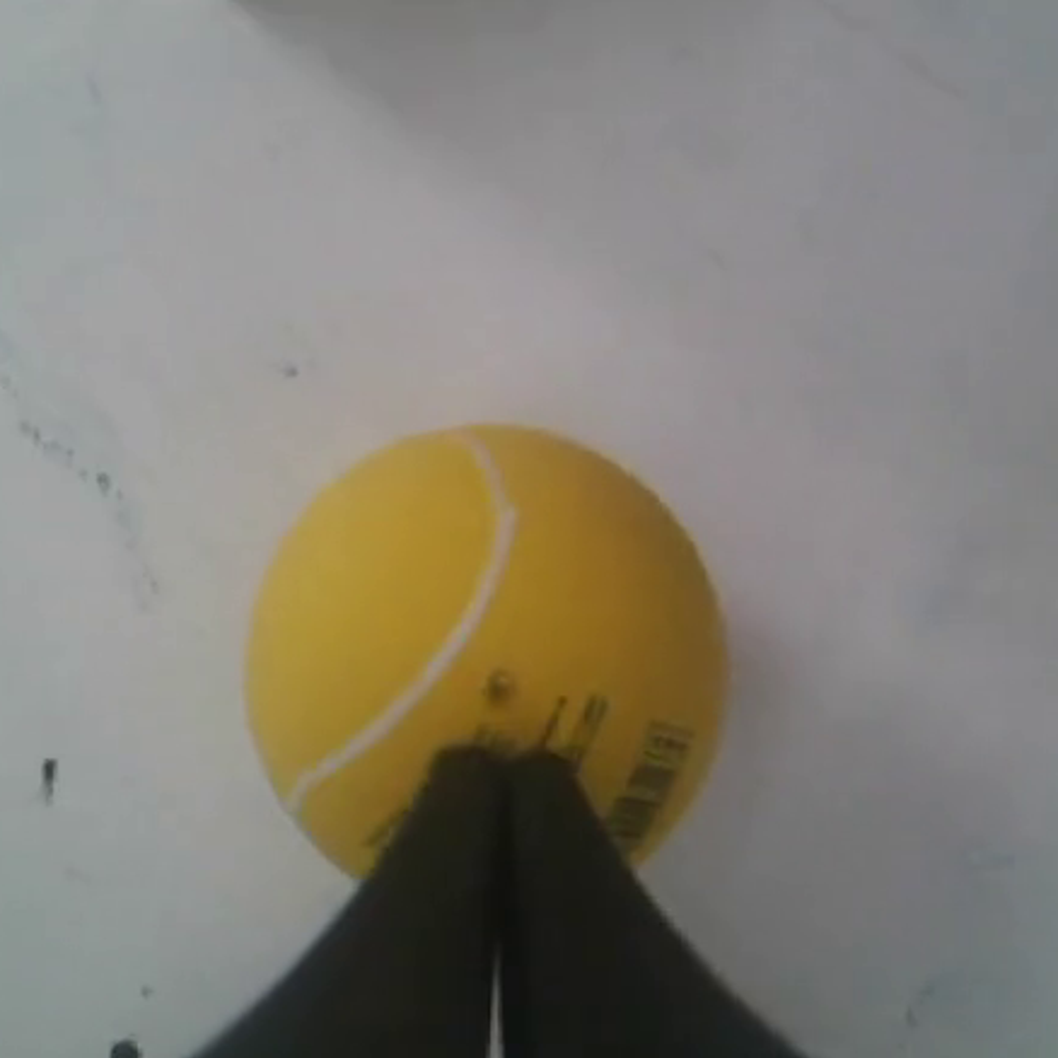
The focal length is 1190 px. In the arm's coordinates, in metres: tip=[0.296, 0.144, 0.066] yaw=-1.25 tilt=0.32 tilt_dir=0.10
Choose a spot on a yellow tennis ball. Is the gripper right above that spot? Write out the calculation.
Yellow tennis ball: pixel (508, 653)
Going straight down, the gripper lands at: (461, 722)
Gap right in the image ≈ 0.001 m
Gap up in the image ≈ 0.019 m
Image right, in the arm's axes = (cos(yaw), sin(yaw)) = (cos(-1.25), sin(-1.25)) = (0.315, -0.949)
Image up, in the arm's axes = (-sin(yaw), cos(yaw)) = (0.949, 0.315)
Move = gap right × image right + gap up × image up = 0.001 × (0.315, -0.949) + 0.019 × (0.949, 0.315) = (0.018, 0.005) m
New position = tip + move = (0.296, 0.144) + (0.018, 0.005) = (0.314, 0.149) m
Length of the move = √(0.018² + 0.005²) = 0.019 m
Lined up (within 0.02 m)? 0.019 < 0.02, so yes
